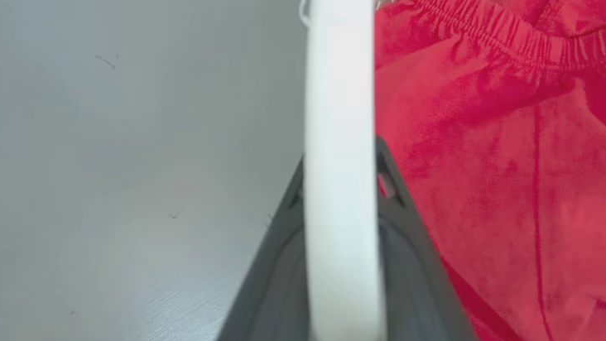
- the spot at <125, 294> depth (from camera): 35.5 cm
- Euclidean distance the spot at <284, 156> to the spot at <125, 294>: 17.5 cm
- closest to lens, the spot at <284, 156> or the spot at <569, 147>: the spot at <569, 147>
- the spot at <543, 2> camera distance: 16.6 cm
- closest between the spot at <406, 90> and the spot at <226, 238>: the spot at <406, 90>
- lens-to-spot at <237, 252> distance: 36.4 cm
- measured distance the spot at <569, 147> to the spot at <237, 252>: 28.5 cm
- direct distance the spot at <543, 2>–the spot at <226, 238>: 29.4 cm
